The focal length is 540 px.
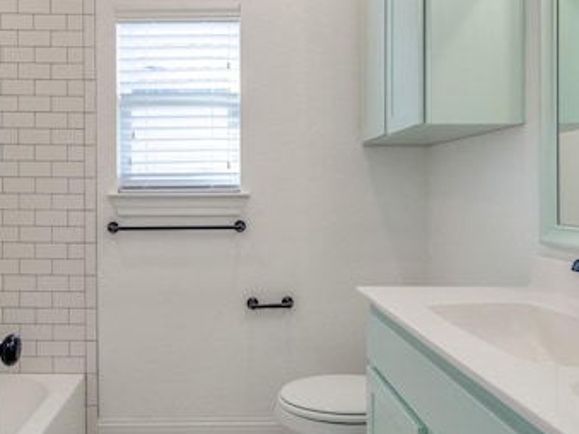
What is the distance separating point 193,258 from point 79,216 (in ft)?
1.82

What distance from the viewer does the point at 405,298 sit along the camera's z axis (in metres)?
1.53

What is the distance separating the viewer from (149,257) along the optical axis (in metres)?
2.40

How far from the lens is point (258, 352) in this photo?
2.49 m

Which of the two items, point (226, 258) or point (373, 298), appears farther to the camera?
point (226, 258)

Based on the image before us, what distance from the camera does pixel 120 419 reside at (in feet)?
7.89

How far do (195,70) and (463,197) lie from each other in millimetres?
1254

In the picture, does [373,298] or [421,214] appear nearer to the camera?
[373,298]

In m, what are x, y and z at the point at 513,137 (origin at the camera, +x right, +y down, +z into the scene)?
(0.71, -0.26, 1.86)

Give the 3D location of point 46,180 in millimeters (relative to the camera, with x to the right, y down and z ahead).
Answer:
(-1101, -166, 2317)

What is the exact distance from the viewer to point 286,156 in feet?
8.13

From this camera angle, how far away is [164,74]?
7.82 feet

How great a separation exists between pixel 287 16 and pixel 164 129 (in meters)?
0.76

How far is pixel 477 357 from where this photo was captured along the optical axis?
3.33ft

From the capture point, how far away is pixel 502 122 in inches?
71.2

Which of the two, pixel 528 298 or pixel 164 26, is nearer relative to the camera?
pixel 528 298

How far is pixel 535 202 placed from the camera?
176 centimetres

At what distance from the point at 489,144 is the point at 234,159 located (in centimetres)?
104

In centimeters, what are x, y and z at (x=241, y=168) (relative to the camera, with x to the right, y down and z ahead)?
(-23, -22, 245)

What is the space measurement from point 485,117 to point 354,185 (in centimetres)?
81

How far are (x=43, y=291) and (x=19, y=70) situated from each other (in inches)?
39.5
